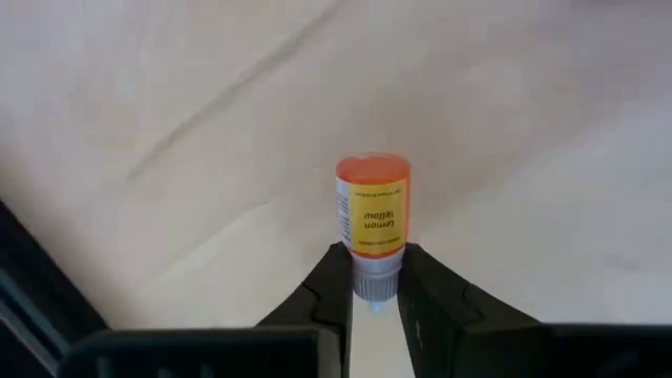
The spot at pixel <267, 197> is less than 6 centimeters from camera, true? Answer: no
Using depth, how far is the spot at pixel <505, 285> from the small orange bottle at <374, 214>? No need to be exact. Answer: Best guess: 8 centimeters.
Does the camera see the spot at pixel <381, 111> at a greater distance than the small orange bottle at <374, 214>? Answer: yes
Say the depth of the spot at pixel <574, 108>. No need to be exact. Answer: Somewhere near 11 centimeters.
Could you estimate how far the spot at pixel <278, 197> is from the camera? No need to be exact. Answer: 14 centimeters, roughly.
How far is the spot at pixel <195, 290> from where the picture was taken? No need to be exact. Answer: 15 centimeters from the camera.
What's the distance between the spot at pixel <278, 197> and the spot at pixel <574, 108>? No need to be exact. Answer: The distance is about 11 centimeters.
